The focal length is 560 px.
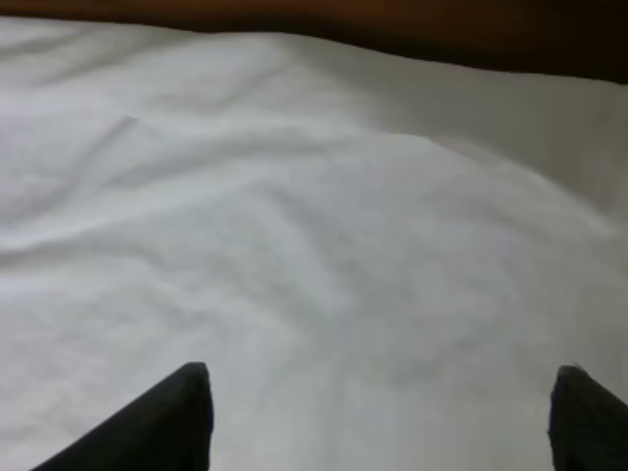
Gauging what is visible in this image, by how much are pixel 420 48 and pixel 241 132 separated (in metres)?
0.069

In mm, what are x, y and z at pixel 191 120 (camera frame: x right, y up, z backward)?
(-43, 42, -205)

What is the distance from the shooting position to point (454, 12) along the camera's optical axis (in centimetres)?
17.3

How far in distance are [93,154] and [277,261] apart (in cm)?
8.2

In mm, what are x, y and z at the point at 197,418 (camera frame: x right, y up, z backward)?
(-18, -29, -93)

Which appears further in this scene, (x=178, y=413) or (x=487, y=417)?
(x=487, y=417)

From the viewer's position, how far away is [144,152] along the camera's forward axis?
0.698 feet

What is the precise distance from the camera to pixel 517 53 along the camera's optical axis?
170 millimetres

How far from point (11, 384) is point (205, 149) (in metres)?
0.129

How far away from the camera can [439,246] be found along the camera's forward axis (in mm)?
186

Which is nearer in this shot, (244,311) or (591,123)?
(591,123)

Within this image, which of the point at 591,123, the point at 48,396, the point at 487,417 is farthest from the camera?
the point at 48,396

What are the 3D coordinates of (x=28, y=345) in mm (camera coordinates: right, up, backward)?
(-113, -43, -238)

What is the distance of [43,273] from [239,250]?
83 millimetres

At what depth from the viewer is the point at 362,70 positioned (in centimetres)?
18.5

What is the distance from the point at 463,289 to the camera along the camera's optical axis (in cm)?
18.5

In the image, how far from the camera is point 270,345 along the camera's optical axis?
208 mm

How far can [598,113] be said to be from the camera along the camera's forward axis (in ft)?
0.542

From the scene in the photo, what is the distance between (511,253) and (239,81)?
112 mm

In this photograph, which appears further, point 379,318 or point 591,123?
point 379,318

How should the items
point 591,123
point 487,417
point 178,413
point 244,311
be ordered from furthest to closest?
point 244,311, point 487,417, point 591,123, point 178,413

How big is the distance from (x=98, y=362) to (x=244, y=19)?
143 millimetres

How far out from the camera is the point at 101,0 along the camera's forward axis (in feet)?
0.685
